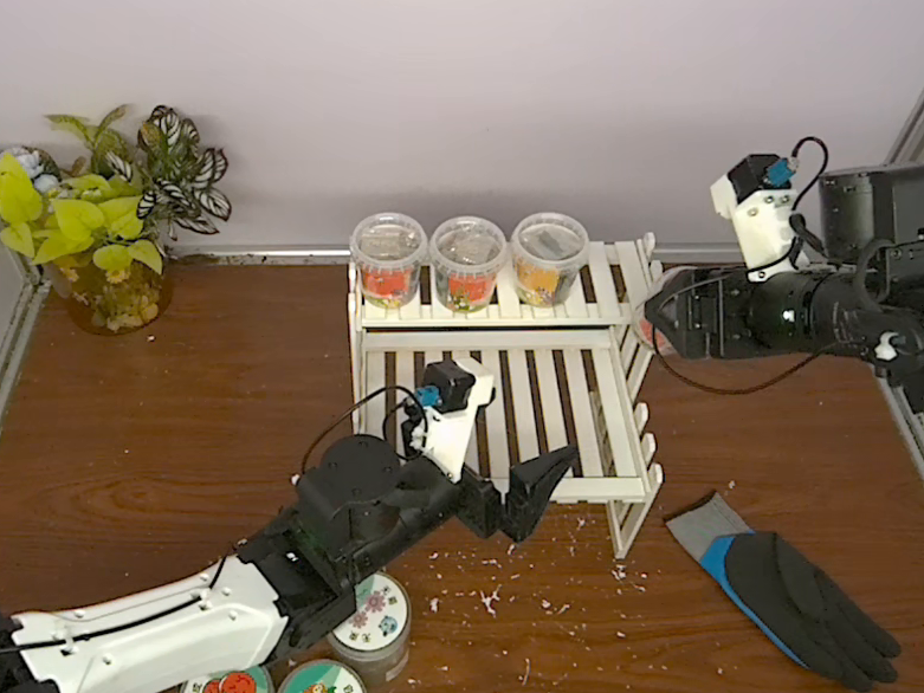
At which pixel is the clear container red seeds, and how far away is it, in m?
(388, 247), 0.771 m
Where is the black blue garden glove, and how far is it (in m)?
(827, 632), 0.866 m
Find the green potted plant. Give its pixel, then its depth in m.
(98, 211), 0.975 m
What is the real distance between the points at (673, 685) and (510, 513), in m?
0.345
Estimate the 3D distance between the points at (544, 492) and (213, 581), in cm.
27.2
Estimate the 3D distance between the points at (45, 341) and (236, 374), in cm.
27.0
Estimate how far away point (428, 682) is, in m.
0.857
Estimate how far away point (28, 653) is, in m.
0.461
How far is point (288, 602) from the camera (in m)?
0.591
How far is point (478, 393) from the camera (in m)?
0.647
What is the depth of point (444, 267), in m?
0.753
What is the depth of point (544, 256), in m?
0.759
